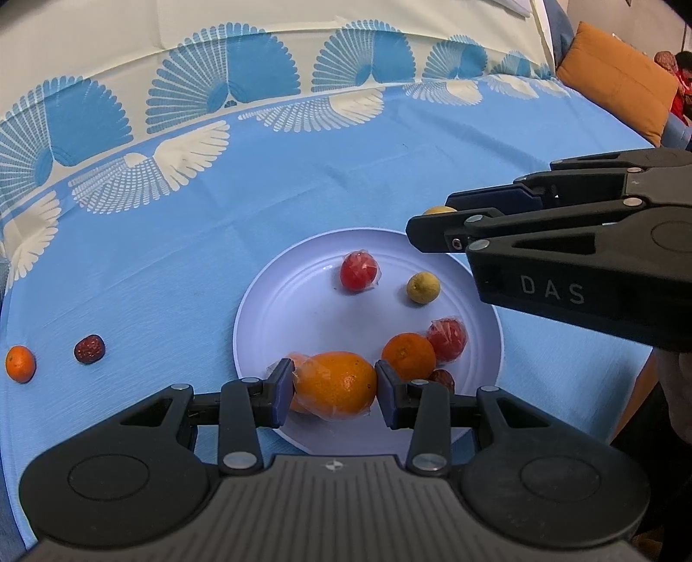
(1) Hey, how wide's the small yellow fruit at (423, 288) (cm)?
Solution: 2.9cm
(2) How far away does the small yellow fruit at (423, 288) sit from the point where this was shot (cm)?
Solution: 25.5cm
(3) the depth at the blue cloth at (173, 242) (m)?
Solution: 0.317m
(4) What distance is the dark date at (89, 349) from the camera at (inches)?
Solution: 8.6in
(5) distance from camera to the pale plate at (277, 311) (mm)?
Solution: 262mm
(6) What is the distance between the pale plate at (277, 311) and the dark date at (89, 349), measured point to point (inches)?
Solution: 7.0in
